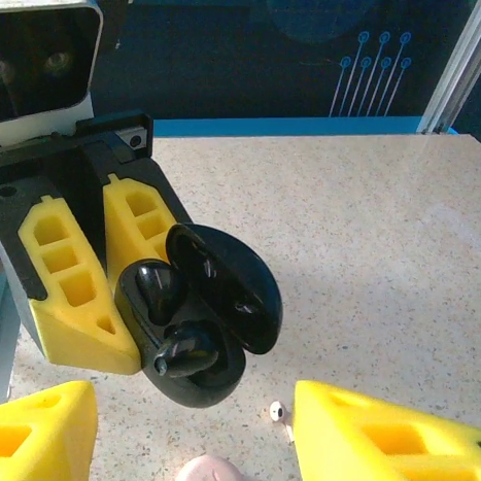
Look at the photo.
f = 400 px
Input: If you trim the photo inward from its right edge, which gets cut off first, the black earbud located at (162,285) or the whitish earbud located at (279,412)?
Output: the whitish earbud
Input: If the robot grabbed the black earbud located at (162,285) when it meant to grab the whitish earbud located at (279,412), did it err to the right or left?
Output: left
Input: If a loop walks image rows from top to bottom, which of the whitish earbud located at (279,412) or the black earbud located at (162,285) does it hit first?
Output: the black earbud
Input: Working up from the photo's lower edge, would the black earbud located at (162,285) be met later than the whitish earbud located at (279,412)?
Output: yes
